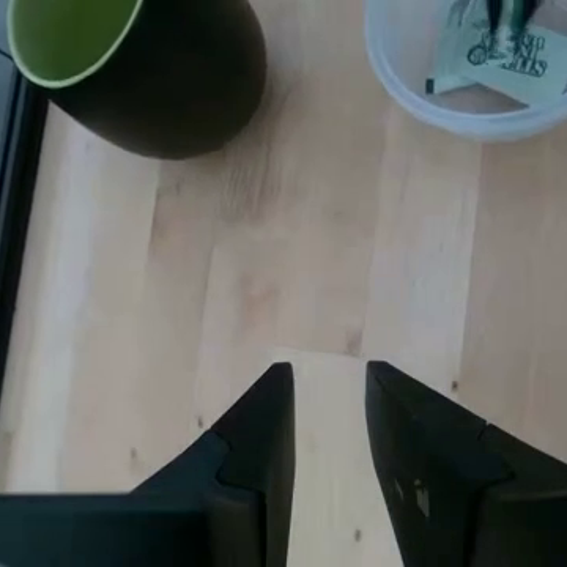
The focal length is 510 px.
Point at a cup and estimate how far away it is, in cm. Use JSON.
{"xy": [150, 65], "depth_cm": 21.0}
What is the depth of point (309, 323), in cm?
26.2
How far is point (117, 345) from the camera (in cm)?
31.7
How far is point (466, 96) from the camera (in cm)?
23.8
